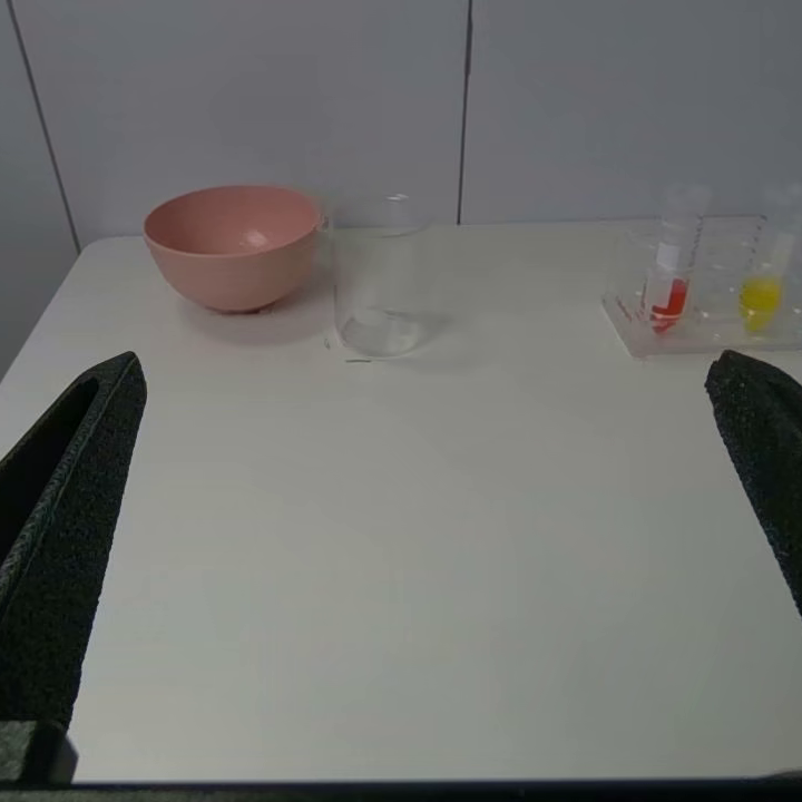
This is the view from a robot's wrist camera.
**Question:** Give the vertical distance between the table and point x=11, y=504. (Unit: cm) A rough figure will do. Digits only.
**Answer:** 27

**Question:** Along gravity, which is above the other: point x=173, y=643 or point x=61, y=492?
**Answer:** point x=61, y=492

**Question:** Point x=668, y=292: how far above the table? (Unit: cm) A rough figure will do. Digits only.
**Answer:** 5

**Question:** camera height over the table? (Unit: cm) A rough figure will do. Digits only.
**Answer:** 33

